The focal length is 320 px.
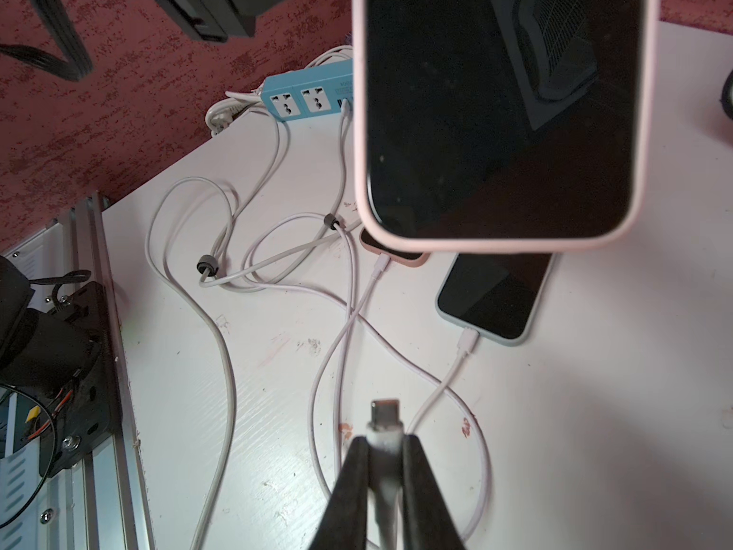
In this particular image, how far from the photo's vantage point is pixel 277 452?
0.833ft

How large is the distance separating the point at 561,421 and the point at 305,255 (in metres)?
0.264

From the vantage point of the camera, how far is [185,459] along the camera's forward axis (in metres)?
0.275

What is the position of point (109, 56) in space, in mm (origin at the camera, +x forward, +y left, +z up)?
(466, 360, 287)

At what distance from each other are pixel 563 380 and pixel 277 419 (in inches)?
8.70

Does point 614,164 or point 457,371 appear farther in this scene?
point 457,371

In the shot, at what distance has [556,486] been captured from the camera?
0.634 feet

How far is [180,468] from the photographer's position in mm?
272

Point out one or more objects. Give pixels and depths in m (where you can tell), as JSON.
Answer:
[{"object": "table", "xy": [646, 412], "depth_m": 0.197}, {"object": "charging cable plug", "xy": [385, 412]}, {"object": "pink-cased phone", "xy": [499, 117], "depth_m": 0.079}]

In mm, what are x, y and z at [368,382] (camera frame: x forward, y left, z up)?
(260, -2, -81)

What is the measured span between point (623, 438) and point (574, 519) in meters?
0.056

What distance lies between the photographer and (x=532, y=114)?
7.8 centimetres

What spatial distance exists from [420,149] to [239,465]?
27.0cm

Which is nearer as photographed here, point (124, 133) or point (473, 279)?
point (473, 279)

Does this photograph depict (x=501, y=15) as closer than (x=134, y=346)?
Yes

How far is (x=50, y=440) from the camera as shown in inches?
12.20

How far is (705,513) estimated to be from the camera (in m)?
0.168

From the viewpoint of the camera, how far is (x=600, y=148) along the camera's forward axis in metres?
0.077
